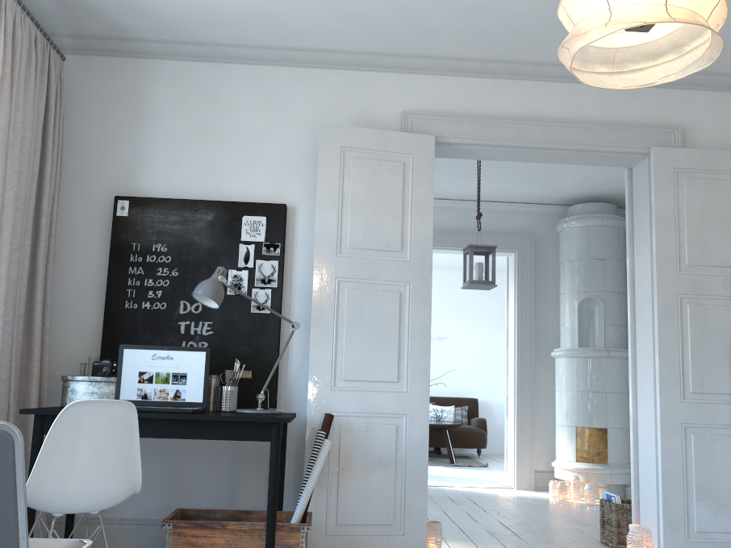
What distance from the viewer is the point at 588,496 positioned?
6.00 meters

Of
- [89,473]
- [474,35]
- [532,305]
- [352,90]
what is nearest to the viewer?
[89,473]

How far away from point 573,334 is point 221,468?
3971 millimetres

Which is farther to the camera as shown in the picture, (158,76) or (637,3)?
(158,76)

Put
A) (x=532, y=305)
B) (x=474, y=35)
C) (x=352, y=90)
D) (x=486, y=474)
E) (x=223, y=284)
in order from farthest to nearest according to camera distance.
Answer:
(x=486, y=474), (x=532, y=305), (x=352, y=90), (x=474, y=35), (x=223, y=284)

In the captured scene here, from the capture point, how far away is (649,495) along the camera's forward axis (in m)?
4.02

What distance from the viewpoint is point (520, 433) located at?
6.89 m

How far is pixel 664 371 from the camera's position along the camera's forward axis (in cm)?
395

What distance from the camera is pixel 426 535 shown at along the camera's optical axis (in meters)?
3.75

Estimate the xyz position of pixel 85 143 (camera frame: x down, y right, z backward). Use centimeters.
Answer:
(-74, -158, -406)

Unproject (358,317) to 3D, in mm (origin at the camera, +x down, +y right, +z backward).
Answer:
(237, -37, -3854)

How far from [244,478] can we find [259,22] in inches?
96.3

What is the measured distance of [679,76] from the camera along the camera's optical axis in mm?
1585

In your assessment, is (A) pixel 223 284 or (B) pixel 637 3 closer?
(B) pixel 637 3

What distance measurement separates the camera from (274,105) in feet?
13.7

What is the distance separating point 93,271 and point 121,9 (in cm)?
140

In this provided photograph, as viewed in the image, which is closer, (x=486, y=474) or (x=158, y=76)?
(x=158, y=76)

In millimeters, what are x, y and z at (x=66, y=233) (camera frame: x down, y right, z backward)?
(-226, -1659, -3974)

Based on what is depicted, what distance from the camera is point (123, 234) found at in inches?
155

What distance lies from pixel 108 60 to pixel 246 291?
1588mm

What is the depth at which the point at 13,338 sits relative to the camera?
11.1 ft

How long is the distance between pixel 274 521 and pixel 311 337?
3.34ft

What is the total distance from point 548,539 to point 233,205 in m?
2.83
